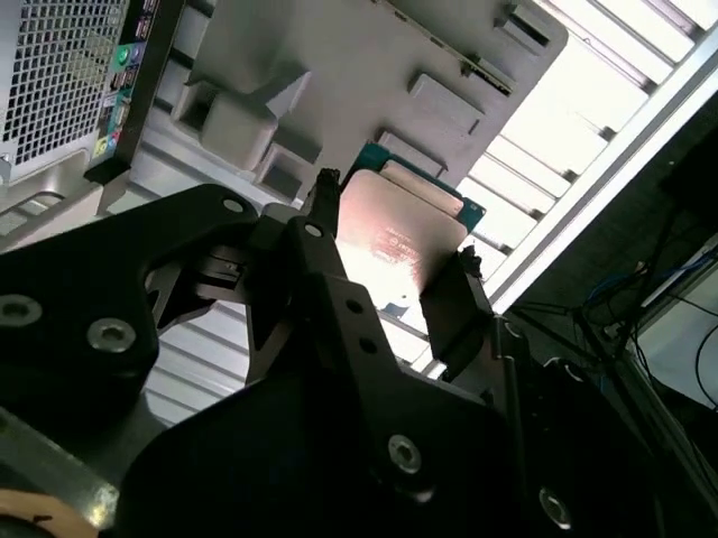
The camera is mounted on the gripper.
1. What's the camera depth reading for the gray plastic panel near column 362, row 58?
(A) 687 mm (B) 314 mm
B
